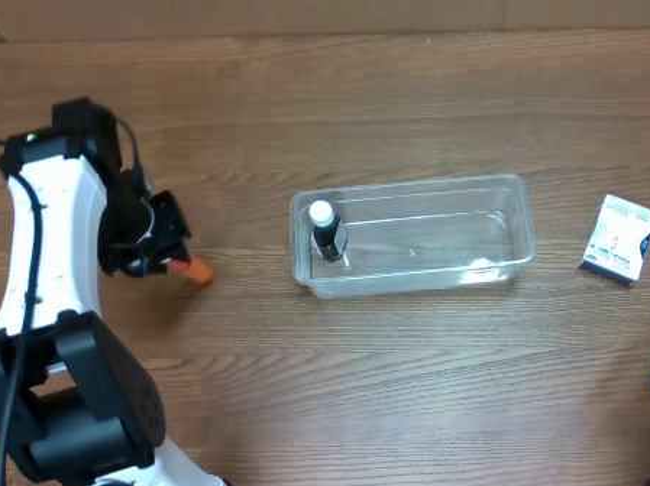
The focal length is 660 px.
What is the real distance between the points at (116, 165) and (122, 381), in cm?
25.1
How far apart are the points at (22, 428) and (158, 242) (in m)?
0.313
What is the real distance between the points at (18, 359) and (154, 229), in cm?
27.8
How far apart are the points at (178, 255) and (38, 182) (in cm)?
22.9
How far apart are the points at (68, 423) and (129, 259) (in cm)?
29.5
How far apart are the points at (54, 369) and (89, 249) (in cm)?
10.0
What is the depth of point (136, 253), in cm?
72.8
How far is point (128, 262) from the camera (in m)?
0.728
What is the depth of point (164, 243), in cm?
73.1
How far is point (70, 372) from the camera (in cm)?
44.3
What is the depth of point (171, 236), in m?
0.734
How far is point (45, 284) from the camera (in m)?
0.470
